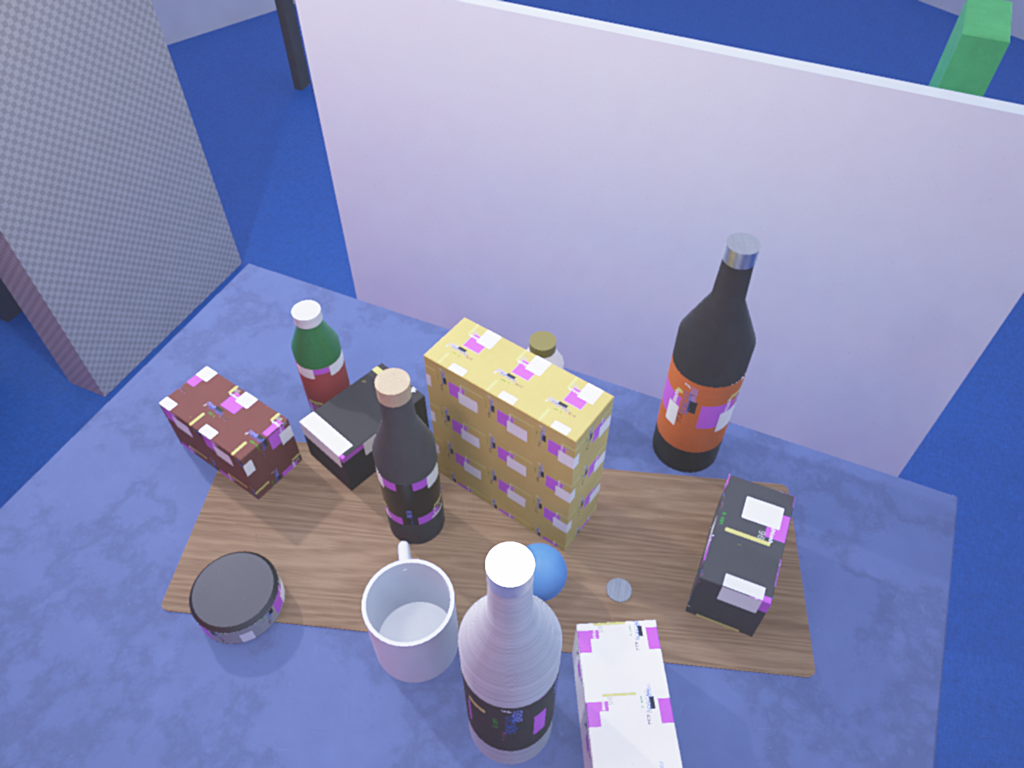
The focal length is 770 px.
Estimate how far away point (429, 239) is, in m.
1.27
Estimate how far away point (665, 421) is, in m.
0.85
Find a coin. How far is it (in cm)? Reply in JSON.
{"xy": [618, 590], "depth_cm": 78.4}
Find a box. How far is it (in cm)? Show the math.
Location: (232, 431)
Edges: (177, 390), (288, 470)
Apparent span = √((288 − 177)² + (470 − 390)²) = 137 px
Real span ≈ 15.0 cm
Distance from the camera = focal length × real span / apparent span = 770 × 15.0 / 137 = 84.3 cm
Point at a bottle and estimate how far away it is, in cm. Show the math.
Location: (510, 660)
Edges: (459, 653), (560, 653)
Apparent span = 560 − 459 = 101 px
Real span ≈ 7.2 cm
Distance from the camera = focal length × real span / apparent span = 770 × 7.2 / 101 = 54.9 cm
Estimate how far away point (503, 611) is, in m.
0.50
